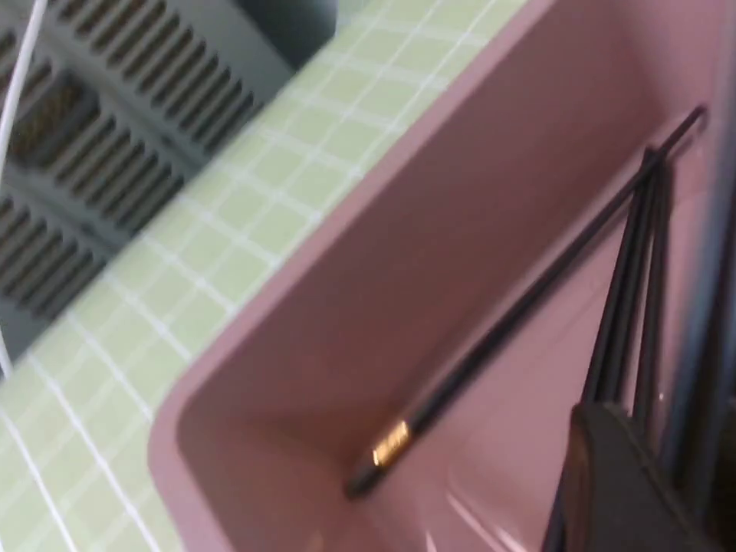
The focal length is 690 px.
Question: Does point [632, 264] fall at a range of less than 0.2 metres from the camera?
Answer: Nope.

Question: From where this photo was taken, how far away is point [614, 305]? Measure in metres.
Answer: About 0.257 metres.

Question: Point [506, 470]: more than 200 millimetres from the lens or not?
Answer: Yep.

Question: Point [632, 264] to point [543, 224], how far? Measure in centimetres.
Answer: About 3.9 centimetres.

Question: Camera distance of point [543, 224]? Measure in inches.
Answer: About 11.1 inches.

